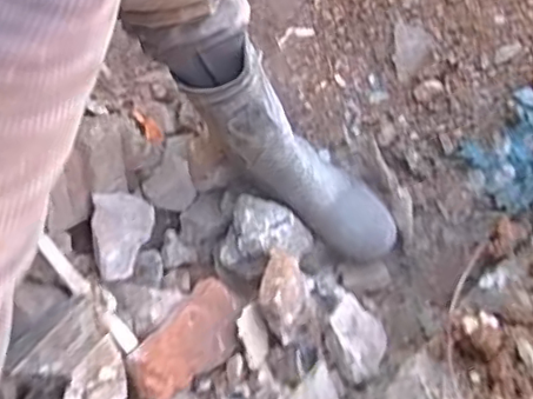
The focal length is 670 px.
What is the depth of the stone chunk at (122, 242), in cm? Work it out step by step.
Endpoints: (121, 191), (121, 281)
Physical size ~ 12.3 cm
Size in pixels = 281 - 191 = 90 px
Depth = focal length * physical size / size in pixels = 670 * 12.3 / 90 = 91.6 cm
